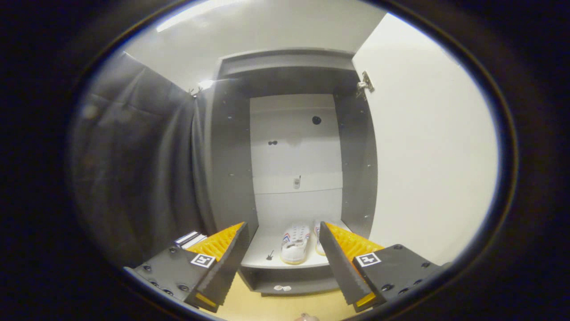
- larger camera distance the surface at 262,166 or the surface at 299,247: surface at 262,166
- larger camera distance the surface at 340,87 or the surface at 258,63: surface at 340,87
- measured distance the surface at 345,202 to the surface at 334,108 (millimetres): 450
